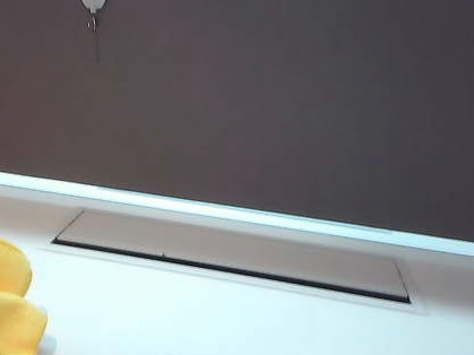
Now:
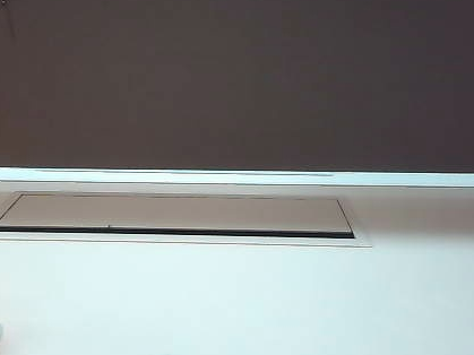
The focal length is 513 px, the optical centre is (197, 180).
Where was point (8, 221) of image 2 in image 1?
[69, 235]
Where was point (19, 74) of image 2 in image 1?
[99, 97]
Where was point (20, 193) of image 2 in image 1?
[82, 210]
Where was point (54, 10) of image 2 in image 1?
[141, 42]
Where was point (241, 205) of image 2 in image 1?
[296, 251]
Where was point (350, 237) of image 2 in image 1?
[405, 302]
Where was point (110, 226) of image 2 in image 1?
[164, 255]
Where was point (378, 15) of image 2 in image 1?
[459, 81]
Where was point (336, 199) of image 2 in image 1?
[392, 259]
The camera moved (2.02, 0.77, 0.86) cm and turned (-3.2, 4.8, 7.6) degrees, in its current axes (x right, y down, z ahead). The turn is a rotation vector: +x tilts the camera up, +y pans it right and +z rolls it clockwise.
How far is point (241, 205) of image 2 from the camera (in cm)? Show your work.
Same point in image 1: (296, 251)
Lens distortion: small
Without the rotation = (296, 251) rotated by (3.2, -4.8, -7.6) degrees = (258, 211)
Parallax in x = 258 - 241 = 17 px
Pixels from centre = 258 - 197 = 61 px
Depth = (focal length * move right - pixels from centre * move ahead) / parallax = (513 * 2.02 - 61 * 0.86) / 17 = (1036.26 - 52.46) / 17 = 983.8 / 17 = 57.9 cm
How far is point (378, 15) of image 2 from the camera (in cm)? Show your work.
Same point in image 1: (459, 81)
Lens distortion: small
Without the rotation = (459, 81) rotated by (3.2, -4.8, -7.6) degrees = (394, 25)
Parallax in x = 394 - 378 = 16 px
Pixels from centre = 394 - 197 = 197 px
Depth = (focal length * move right - pixels from centre * move ahead) / parallax = (513 * 2.02 - 197 * 0.86) / 16 = (1036.26 - 169.42) / 16 = 866.84 / 16 = 54.2 cm
